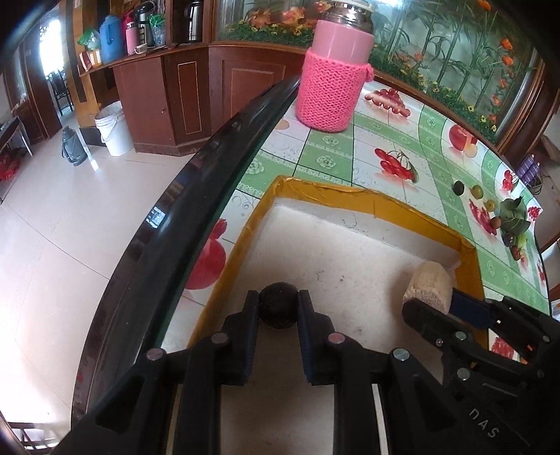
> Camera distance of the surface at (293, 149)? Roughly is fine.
21 cm
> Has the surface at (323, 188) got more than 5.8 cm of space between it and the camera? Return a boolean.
true
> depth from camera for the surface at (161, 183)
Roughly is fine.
111 cm
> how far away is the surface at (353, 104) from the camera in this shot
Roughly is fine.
21 cm
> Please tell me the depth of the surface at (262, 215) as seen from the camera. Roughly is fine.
14 cm
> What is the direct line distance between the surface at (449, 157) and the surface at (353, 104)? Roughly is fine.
26 cm
